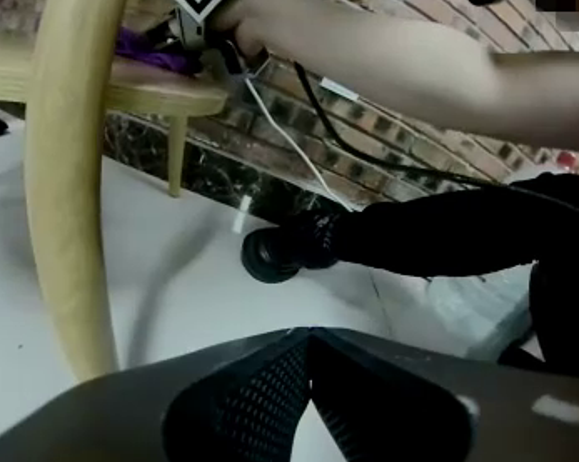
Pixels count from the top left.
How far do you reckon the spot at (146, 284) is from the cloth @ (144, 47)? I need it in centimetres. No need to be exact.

~33 cm

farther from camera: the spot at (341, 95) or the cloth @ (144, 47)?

the spot at (341, 95)

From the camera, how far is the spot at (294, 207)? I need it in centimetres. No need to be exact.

~64 cm

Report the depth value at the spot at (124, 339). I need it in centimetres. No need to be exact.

~28 cm

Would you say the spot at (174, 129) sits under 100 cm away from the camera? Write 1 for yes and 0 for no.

1

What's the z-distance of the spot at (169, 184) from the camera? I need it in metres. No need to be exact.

~0.55 m

